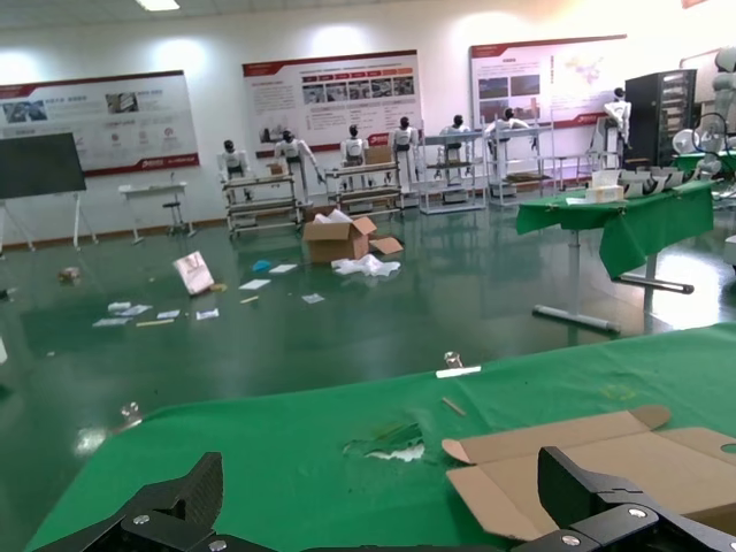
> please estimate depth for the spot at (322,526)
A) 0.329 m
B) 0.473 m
B)
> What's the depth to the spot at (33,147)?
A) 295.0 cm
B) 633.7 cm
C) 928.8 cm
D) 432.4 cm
B)
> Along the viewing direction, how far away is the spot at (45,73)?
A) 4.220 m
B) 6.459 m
B)
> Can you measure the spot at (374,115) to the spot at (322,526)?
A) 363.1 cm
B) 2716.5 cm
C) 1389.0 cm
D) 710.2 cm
D)
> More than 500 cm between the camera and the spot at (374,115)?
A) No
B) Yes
B)
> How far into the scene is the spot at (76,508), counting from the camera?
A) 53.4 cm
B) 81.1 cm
A)
